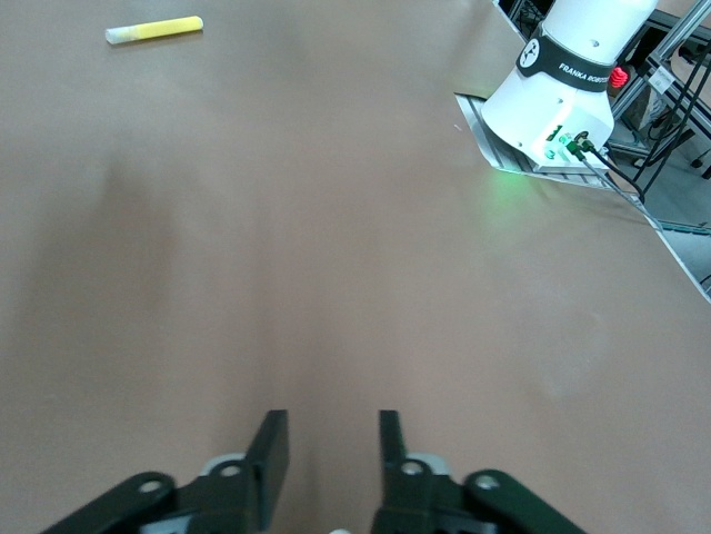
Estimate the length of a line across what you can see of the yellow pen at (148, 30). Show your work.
Real size ≈ 13.4 cm
Edges: (105, 37), (202, 22)
Apparent size = sqrt((202 - 105)^2 + (37 - 22)^2) = 98 px
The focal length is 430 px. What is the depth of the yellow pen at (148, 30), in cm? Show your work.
Depth = focal length * real size / apparent size = 430 * 13.4 / 98 = 58.8 cm
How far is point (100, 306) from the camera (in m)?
0.321
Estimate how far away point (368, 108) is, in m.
0.618
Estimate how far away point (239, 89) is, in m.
0.550
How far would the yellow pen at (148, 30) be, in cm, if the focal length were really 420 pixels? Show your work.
Depth = focal length * real size / apparent size = 420 * 13.4 / 98 = 57.4 cm
